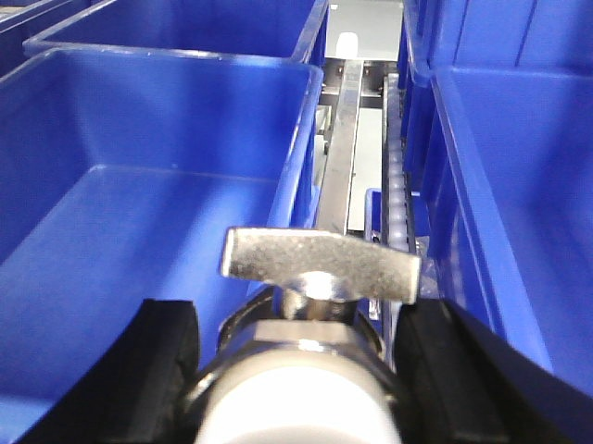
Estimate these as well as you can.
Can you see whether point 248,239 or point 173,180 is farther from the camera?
point 173,180
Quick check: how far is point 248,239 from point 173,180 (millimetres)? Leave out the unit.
509
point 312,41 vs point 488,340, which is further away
point 312,41
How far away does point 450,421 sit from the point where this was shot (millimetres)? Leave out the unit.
72
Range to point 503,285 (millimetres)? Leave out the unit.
259
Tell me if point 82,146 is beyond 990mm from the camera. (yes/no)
No.
